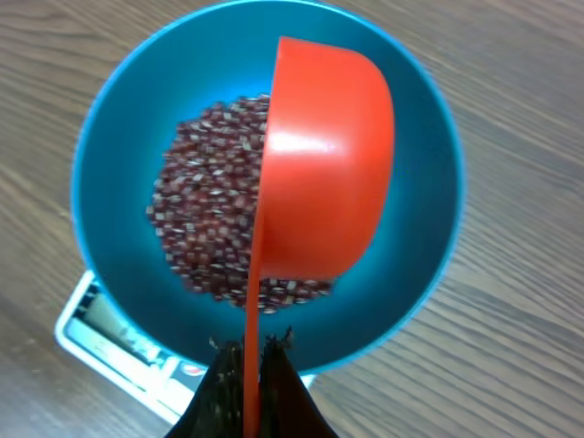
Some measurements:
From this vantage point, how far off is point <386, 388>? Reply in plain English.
The image puts point <386, 388> at a depth of 25.3 cm.
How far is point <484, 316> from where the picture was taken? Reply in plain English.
Judging by eye, point <484, 316> is 26.1 cm from the camera.
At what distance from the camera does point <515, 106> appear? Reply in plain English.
The z-distance from the camera to point <515, 106> is 28.4 cm.
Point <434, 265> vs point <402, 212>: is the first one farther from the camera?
No.
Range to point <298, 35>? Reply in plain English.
The camera sees point <298, 35> at a depth of 19.3 cm.
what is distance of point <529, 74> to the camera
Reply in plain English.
Looking through the camera, point <529, 74> is about 28.8 cm away.
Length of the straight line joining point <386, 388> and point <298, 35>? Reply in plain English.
The direct distance between point <386, 388> and point <298, 35> works out to 21.2 cm.
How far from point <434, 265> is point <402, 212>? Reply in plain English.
From point <402, 212> to point <434, 265> it is 4.9 cm.
